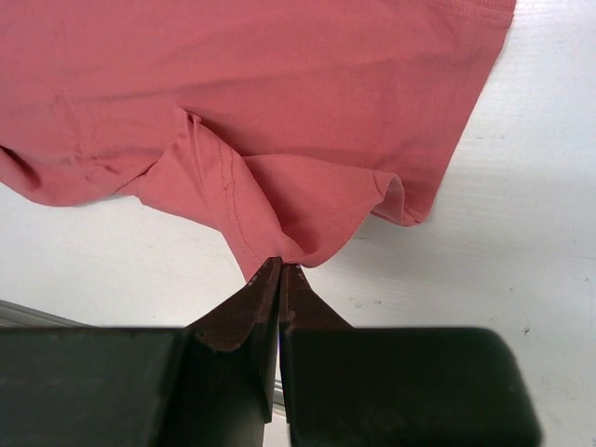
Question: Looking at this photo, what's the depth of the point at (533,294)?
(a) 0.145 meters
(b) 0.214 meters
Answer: b

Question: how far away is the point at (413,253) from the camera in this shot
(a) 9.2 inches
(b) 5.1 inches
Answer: a

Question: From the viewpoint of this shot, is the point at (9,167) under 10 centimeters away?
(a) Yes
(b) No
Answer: b

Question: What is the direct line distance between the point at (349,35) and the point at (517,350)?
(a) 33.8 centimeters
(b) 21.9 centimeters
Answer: b

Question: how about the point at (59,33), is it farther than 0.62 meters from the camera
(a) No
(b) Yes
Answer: a

